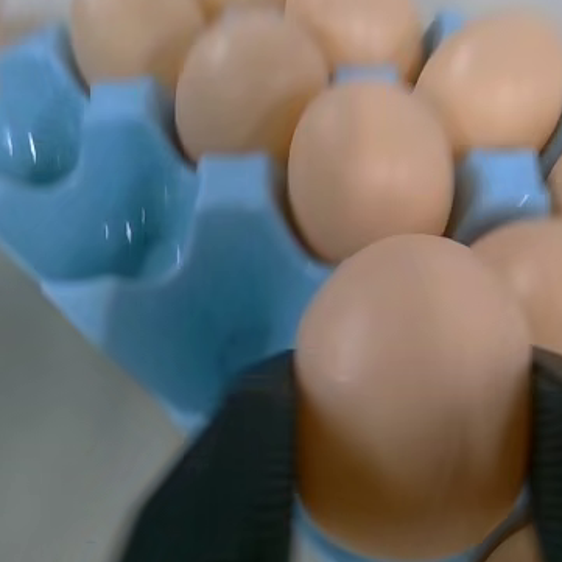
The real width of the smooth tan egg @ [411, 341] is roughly 3.1 cm.
